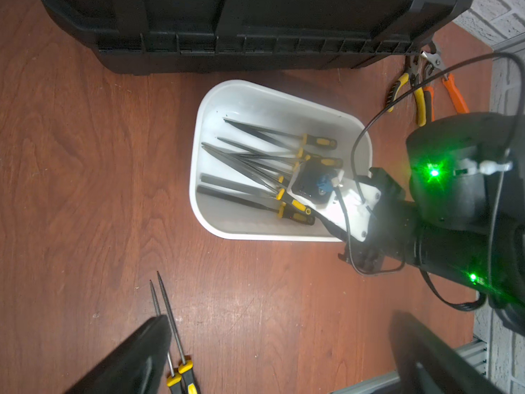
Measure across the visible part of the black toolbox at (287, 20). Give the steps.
True span ≈ 37.8 cm
Endpoints: (54, 20), (450, 20)
Apparent span = 450 − 54 = 396 px
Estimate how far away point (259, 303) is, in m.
0.352
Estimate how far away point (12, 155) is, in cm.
23.4
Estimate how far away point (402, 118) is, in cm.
47.4
